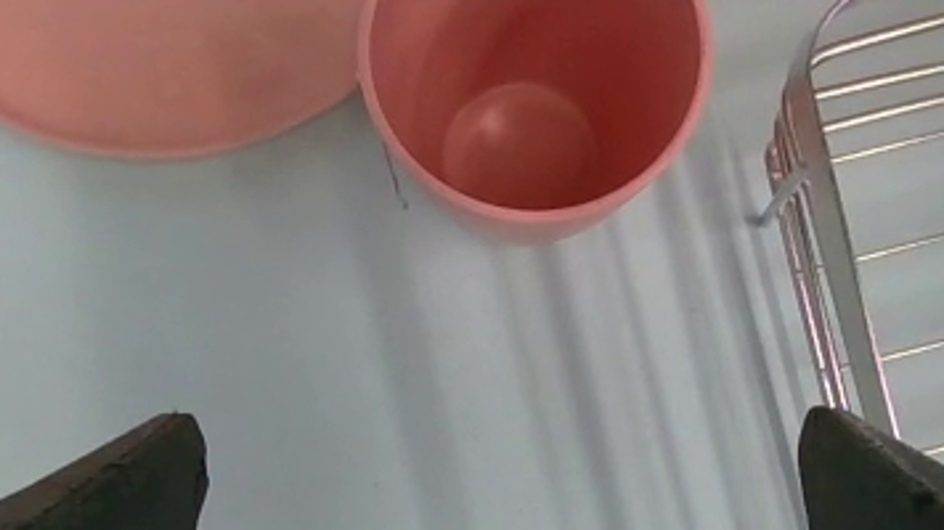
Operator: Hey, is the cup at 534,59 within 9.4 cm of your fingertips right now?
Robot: no
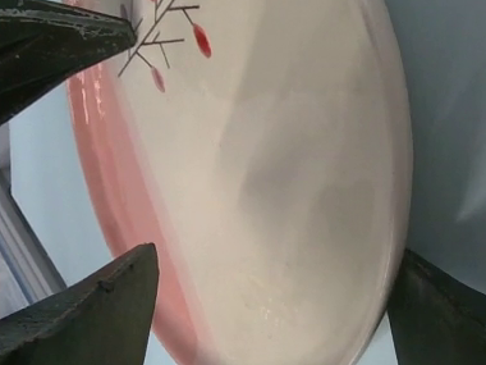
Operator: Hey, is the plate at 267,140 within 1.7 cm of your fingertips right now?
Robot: no
